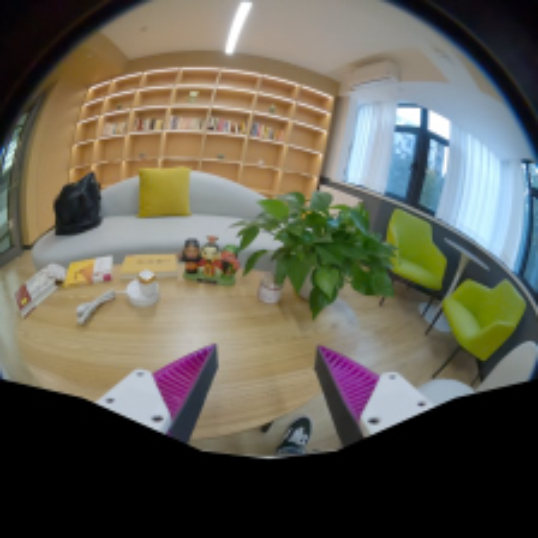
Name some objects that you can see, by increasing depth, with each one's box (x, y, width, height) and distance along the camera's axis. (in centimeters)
- green potted plant: [233, 192, 161, 127], 48.1 cm
- white round container: [257, 271, 26, 32], 60.2 cm
- colorful cartoon figurine: [180, 238, 22, 36], 61.8 cm
- colorful cartoon figurine: [221, 245, 19, 31], 63.9 cm
- yellow book: [120, 255, 58, 24], 64.2 cm
- colorful cartoon figurine: [199, 235, 22, 41], 64.6 cm
- yellow pillow: [137, 168, 55, 51], 125.9 cm
- gray sofa: [31, 171, 248, 98], 151.6 cm
- green chair: [387, 209, 60, 106], 170.9 cm
- wooden bookshelf: [70, 67, 264, 130], 254.8 cm

